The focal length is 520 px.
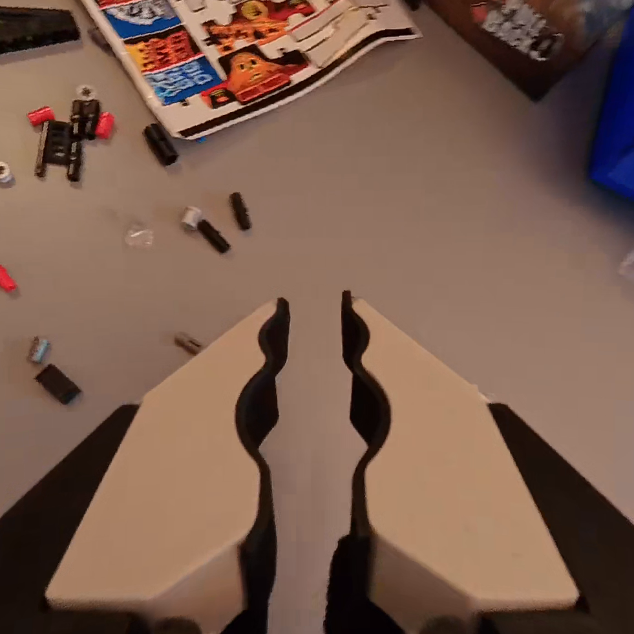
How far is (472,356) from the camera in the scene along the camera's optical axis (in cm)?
24.0

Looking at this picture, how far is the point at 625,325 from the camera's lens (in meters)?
0.263

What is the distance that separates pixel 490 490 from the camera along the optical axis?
0.249 feet

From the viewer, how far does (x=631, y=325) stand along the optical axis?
0.263 metres

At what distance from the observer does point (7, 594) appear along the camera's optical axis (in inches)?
2.39

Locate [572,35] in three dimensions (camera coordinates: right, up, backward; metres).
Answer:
(0.117, 0.126, -0.247)

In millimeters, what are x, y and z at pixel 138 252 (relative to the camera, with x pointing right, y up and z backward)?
(-74, 25, -219)

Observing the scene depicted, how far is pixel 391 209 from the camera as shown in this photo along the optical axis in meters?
0.250

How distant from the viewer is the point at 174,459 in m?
0.080

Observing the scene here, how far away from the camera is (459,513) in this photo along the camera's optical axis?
0.072m

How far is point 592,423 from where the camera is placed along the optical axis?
0.803 ft
